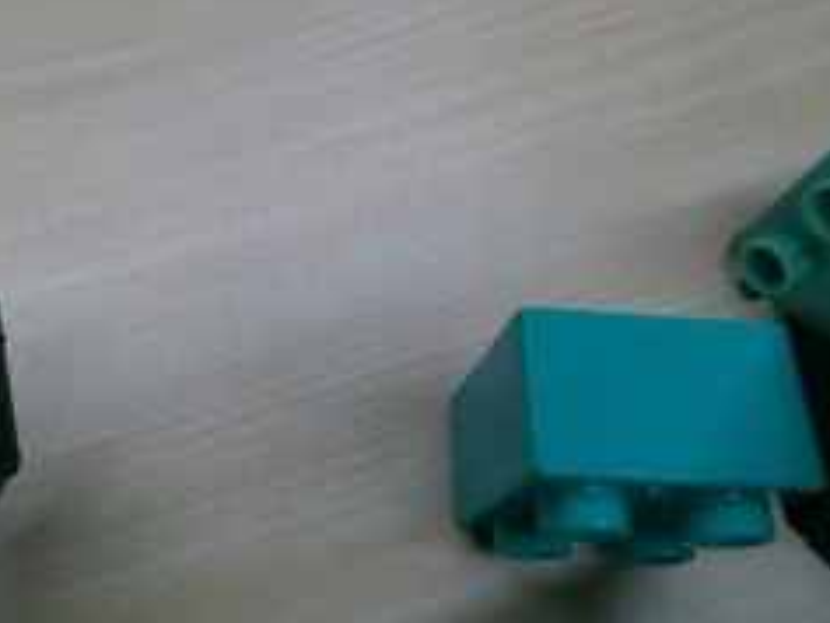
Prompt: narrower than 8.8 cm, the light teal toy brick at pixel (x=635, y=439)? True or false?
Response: true

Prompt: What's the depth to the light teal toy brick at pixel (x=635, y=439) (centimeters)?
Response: about 8.3 cm

